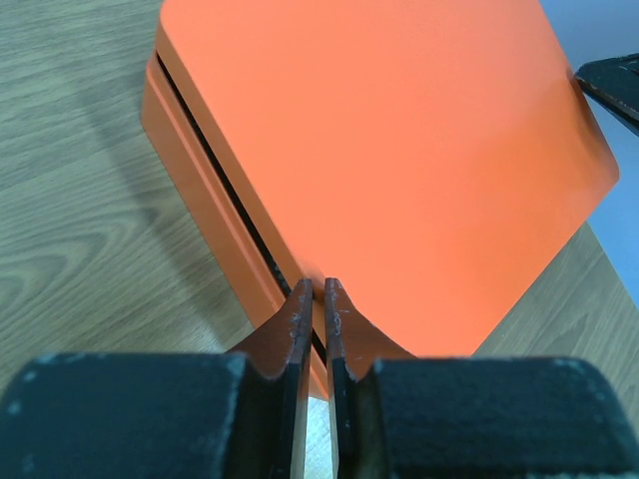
farther from viewpoint pixel (385,102) vs pixel (531,41) - Pixel (531,41).
estimated 3D distance, pixel (393,145) to pixel (421,17) - 87 millimeters.
additional distance pixel (128,24) beyond pixel (446,435) - 203 millimeters.
depth of pixel (421,17) - 219 millimeters.
